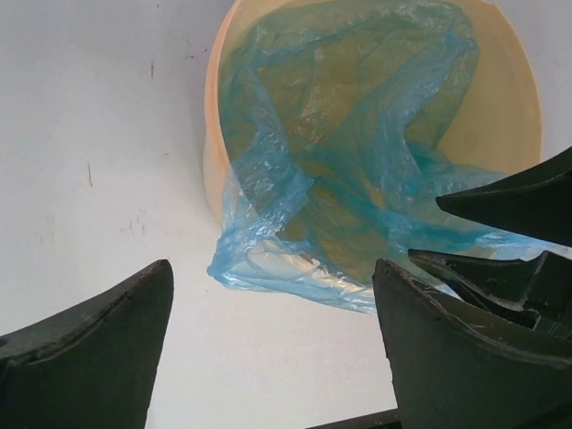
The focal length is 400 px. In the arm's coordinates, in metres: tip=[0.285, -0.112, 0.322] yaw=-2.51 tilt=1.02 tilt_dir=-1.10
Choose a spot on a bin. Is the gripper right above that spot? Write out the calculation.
Bin: pixel (519, 101)
Where the gripper would land: (239, 268)
Error right in the picture: about 0.207 m
Error up in the picture: about 0.122 m
Picture right, in the arm's axes = (cos(yaw), sin(yaw)) = (cos(-2.51), sin(-2.51)) = (-0.807, -0.590)
Picture up, in the arm's axes = (-sin(yaw), cos(yaw)) = (0.590, -0.807)
Move = error right * picture right + error up * picture up = 0.207 * (-0.807, -0.590) + 0.122 * (0.590, -0.807) = (-0.095, -0.221) m
New position = tip + move = (0.285, -0.112) + (-0.095, -0.221) = (0.190, -0.333) m
Distance to move = sqrt((-0.095)^2 + (-0.221)^2) = 0.241 m
Lined up (within 0.02 m)? 0.241 >= 0.02, so no
